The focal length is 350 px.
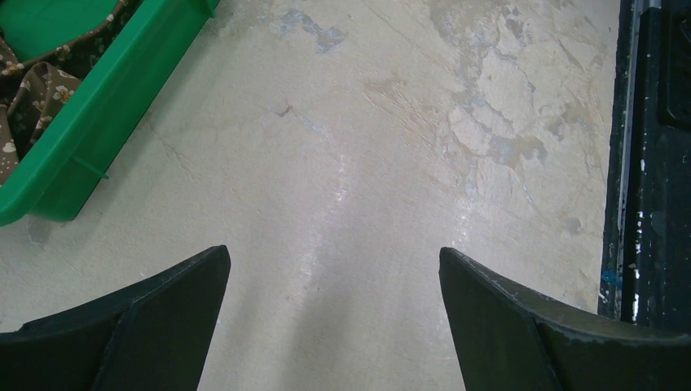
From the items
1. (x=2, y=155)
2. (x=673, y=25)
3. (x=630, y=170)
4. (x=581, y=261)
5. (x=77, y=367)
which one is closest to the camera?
(x=77, y=367)

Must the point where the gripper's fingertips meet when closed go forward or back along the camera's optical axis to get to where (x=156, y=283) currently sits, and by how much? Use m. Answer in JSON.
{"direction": "back", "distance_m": 0.048}

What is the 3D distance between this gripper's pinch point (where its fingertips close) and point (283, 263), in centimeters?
9.4

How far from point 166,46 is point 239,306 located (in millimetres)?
187

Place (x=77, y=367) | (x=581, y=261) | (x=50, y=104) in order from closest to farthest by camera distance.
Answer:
1. (x=77, y=367)
2. (x=50, y=104)
3. (x=581, y=261)

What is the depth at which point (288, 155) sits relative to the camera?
257mm

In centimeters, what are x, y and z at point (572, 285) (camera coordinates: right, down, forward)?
(15.6, 6.2, 24.5)

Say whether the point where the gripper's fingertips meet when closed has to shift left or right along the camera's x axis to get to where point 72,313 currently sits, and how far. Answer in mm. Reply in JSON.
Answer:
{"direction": "left", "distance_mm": 57}

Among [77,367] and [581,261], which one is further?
[581,261]

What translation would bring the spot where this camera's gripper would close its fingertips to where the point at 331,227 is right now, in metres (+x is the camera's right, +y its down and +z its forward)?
(-0.006, -0.003, 0.095)

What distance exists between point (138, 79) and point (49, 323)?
0.664 feet

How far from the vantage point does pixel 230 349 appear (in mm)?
213

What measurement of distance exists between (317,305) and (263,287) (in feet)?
0.121

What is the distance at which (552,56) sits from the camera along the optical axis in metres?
0.309

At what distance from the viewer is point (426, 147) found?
0.269 meters

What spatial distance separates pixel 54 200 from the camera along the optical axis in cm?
20.3

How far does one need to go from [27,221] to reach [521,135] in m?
0.358

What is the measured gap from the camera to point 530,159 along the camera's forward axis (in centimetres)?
27.4

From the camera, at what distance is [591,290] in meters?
0.245

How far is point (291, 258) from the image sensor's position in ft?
0.768

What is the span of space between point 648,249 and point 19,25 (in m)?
0.503

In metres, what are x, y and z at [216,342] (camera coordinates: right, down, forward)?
(-0.082, 0.089, 0.214)

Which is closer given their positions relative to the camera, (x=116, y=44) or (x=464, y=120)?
(x=116, y=44)

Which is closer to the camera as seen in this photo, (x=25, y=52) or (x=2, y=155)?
(x=2, y=155)

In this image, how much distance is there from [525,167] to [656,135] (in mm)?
121

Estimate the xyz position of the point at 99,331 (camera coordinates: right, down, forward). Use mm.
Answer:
(-51, 28, 71)

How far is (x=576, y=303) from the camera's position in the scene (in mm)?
241
